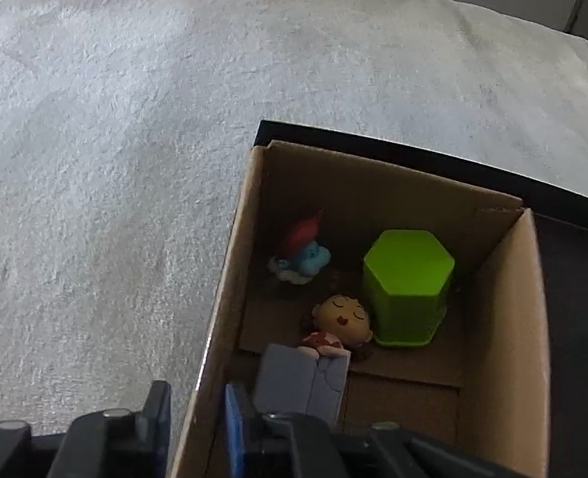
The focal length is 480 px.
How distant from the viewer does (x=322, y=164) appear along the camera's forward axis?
0.775 ft

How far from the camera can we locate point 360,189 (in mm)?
246

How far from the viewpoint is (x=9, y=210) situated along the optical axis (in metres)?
0.307

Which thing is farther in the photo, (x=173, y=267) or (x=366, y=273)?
(x=173, y=267)

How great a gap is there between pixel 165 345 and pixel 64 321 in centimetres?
6.5

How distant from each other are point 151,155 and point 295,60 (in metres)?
0.197

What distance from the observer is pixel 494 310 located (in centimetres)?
25.4

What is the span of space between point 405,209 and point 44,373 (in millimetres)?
223

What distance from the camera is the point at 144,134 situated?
14.39 inches

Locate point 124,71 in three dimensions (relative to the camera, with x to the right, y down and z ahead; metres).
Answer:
(-0.156, -0.165, 0.424)

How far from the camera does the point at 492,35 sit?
570 mm

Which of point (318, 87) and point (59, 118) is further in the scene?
point (318, 87)

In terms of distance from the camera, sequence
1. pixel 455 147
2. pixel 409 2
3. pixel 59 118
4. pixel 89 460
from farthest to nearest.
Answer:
pixel 409 2
pixel 455 147
pixel 59 118
pixel 89 460

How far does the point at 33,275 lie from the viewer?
27.9 centimetres

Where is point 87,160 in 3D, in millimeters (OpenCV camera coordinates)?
(-156, -63, 343)

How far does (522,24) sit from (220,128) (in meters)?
0.516

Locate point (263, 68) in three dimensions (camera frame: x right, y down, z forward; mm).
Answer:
(-24, -167, 451)

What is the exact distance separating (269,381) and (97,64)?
14.54 inches

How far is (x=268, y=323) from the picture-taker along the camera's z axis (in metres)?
0.270

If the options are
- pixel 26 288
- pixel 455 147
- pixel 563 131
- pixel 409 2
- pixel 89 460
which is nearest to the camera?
pixel 89 460

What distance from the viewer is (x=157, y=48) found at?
1.490 feet

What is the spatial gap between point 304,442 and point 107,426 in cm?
4.1

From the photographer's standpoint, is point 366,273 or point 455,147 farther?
point 455,147
